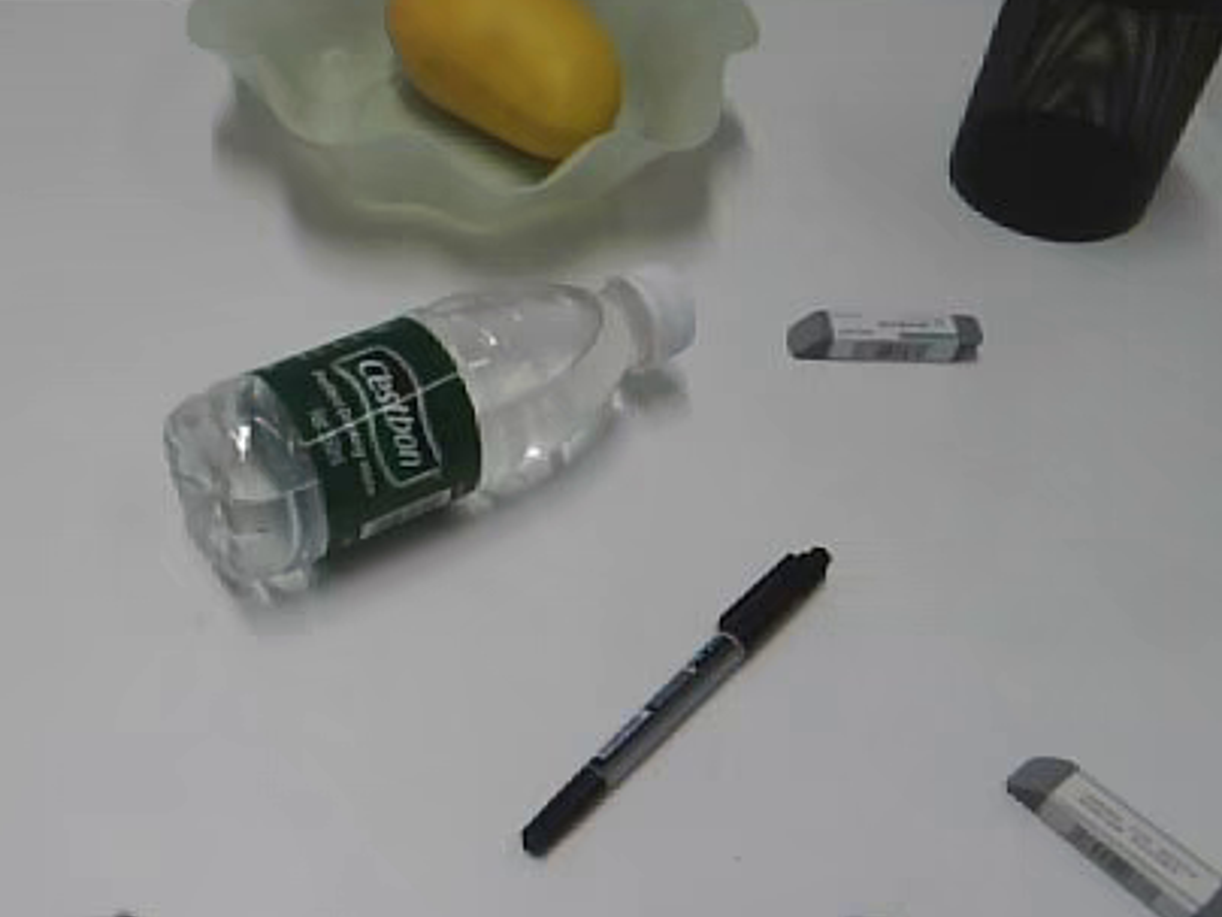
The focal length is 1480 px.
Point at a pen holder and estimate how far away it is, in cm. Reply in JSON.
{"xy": [1105, 49], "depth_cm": 51.6}
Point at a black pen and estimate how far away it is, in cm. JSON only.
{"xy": [797, 576], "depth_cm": 45.2}
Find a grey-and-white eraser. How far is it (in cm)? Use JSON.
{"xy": [1093, 818], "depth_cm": 40.1}
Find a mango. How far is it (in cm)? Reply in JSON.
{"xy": [494, 40], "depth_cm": 55.7}
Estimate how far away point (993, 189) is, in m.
0.57
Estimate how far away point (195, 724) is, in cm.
41.9
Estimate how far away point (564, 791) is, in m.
0.40
